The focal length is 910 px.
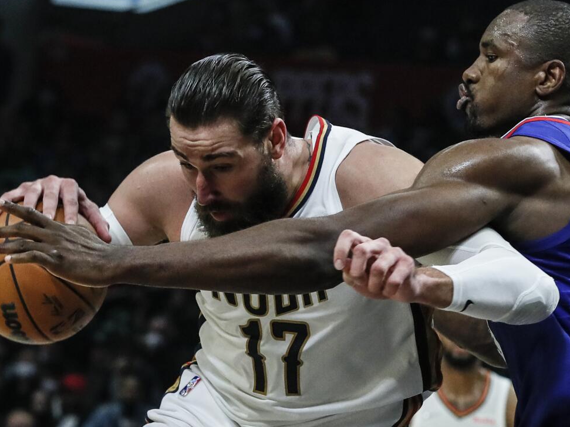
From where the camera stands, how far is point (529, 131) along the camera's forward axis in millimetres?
2610

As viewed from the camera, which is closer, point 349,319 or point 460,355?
point 349,319

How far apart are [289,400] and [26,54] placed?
11353mm

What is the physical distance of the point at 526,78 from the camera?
2.80 m

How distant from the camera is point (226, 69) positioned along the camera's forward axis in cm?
301

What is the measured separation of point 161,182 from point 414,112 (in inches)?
361

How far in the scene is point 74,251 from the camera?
2496mm

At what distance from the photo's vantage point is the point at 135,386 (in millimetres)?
8444

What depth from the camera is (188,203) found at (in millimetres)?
3385

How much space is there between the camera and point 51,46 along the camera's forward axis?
1253 cm

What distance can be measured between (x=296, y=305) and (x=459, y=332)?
61 centimetres

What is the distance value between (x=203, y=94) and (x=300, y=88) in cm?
935

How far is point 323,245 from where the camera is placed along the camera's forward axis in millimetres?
2485

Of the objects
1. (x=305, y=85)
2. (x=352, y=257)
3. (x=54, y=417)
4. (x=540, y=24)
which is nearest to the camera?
(x=352, y=257)

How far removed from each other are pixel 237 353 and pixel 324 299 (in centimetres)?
42

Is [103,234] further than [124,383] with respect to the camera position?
No

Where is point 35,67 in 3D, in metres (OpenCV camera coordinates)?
(-3.60, -2.11, 13.25)

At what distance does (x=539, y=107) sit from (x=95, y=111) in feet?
34.1

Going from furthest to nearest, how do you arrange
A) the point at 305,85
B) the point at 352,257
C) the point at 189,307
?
1. the point at 305,85
2. the point at 189,307
3. the point at 352,257

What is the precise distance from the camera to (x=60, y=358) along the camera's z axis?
935cm

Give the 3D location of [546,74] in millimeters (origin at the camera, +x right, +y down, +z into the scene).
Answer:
(803, -427, 2804)

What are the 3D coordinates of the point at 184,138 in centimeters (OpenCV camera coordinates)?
(-32, -24, 287)

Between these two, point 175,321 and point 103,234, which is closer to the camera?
point 103,234
